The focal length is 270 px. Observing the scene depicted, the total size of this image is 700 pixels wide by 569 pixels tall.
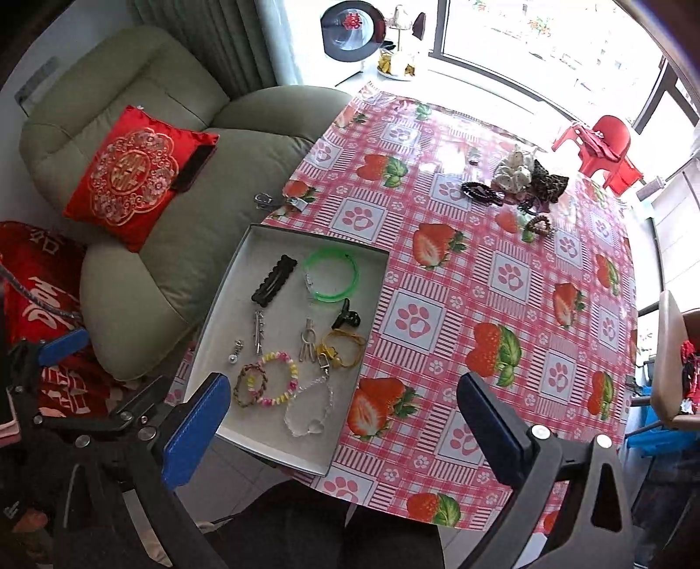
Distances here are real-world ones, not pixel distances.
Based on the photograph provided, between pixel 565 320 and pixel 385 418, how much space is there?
330 mm

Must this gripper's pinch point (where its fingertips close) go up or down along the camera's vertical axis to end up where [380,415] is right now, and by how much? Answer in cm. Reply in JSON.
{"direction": "down", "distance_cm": 10.8}

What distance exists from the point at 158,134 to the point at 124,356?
25.05 inches

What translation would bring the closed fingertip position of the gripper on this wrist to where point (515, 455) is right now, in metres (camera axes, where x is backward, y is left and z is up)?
(0.068, -0.053, -0.013)

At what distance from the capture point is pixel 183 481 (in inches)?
2.46

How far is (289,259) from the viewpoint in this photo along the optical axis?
37.7 centimetres

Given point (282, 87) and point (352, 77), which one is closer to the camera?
point (282, 87)

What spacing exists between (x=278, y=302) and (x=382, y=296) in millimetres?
141

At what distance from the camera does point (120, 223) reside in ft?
1.740

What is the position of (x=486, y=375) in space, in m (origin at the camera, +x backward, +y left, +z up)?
(-0.316, -0.193, -0.103)

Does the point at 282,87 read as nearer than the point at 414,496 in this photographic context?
No

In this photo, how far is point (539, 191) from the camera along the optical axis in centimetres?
39.5

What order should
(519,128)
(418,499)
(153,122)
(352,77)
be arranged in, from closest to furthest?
(418,499) → (153,122) → (519,128) → (352,77)

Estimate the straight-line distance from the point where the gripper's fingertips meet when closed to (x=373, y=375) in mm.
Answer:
212

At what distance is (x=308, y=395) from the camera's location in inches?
12.57

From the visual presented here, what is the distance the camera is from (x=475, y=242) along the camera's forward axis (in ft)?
1.253

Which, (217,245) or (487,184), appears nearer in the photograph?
(487,184)

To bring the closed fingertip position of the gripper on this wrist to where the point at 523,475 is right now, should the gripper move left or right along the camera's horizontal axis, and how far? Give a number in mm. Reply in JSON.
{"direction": "right", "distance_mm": 53}

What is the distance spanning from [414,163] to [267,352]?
41.1cm

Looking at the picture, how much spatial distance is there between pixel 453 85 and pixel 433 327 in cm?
224.1

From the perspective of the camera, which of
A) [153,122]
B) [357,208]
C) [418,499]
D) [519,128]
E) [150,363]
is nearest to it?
[418,499]

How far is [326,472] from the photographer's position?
0.261 metres

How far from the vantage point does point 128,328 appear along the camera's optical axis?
0.457 metres

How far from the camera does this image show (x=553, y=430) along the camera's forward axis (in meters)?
0.275

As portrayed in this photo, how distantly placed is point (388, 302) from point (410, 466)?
22.2 centimetres

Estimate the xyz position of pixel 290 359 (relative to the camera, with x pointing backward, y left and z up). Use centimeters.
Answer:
(-33.2, 6.7, -7.7)

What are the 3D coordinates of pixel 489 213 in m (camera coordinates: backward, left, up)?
(-0.400, -0.254, 0.147)
